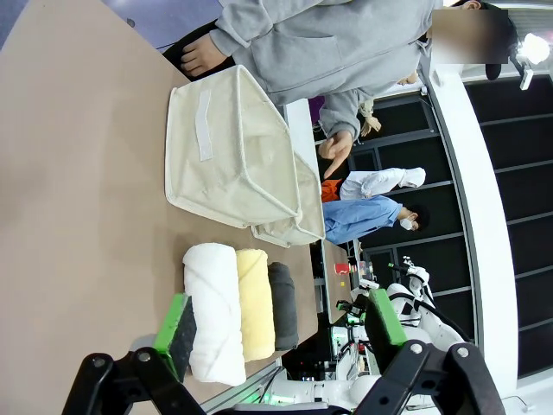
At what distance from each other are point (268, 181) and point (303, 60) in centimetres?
32.2

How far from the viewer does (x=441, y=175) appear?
3813 millimetres

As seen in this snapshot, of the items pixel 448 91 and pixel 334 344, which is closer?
pixel 334 344

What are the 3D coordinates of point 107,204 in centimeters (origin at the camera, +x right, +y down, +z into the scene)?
(-20.5, -1.0, 34.5)

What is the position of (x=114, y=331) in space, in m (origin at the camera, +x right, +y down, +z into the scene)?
(-0.189, 0.139, 0.315)

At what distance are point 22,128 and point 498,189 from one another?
169.20 inches

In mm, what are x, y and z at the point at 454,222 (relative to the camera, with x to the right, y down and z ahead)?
(2345, 135, 3662)

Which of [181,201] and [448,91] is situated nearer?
[181,201]

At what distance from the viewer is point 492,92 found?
136.47 inches

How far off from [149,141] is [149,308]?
0.243 meters

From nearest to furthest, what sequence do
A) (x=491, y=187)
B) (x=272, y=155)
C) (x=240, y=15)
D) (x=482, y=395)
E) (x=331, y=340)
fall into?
(x=482, y=395) < (x=240, y=15) < (x=272, y=155) < (x=331, y=340) < (x=491, y=187)

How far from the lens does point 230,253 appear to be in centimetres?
48.1

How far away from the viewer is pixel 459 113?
3604 mm

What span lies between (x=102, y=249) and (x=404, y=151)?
4.348m

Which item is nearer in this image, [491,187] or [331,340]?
[331,340]

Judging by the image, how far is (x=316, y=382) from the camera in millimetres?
972

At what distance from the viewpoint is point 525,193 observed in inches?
121.50

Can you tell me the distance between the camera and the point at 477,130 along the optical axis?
3.472m

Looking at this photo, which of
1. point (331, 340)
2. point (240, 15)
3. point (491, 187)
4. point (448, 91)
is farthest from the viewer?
point (448, 91)

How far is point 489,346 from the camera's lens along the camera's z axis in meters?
2.856

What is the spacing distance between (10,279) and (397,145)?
4.508 meters

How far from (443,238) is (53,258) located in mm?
4202

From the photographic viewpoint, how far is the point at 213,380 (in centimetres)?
39.7
